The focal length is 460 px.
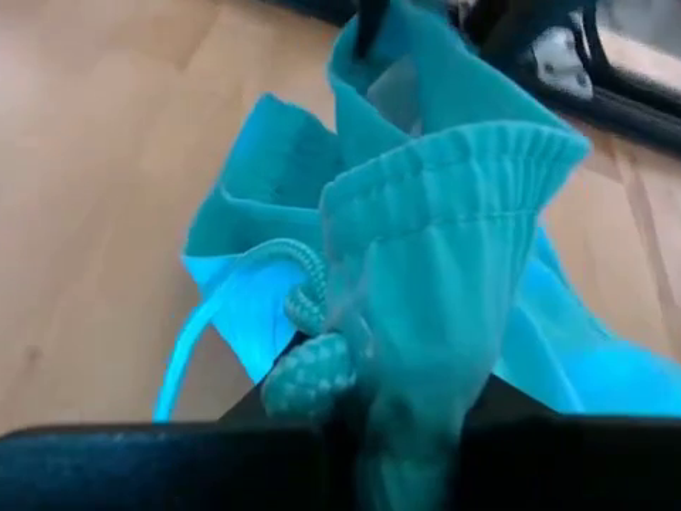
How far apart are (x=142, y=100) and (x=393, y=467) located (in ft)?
0.838

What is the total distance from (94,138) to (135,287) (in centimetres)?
9.1

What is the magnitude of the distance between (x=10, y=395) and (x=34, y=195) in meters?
0.093

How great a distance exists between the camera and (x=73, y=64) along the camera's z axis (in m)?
0.254

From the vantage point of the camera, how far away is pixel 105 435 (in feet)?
0.110

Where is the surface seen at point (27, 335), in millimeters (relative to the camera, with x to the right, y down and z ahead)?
(-123, 31, 172)

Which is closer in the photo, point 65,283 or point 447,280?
point 447,280

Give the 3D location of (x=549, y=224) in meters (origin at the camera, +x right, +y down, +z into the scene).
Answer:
(0.137, -0.020, 0.313)

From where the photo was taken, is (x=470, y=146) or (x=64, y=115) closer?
(x=470, y=146)

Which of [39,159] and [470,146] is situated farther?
[39,159]

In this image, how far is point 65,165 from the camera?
0.218 meters

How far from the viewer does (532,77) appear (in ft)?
1.228

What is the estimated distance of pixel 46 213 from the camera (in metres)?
0.201

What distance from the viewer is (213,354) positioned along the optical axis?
192 millimetres

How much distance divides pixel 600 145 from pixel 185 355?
369 mm

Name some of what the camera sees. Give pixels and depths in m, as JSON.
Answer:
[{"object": "drawstring", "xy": [183, 345], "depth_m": 0.185}]

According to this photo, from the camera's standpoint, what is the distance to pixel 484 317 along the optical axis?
0.069 m

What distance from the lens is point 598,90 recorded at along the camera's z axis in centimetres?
40.8
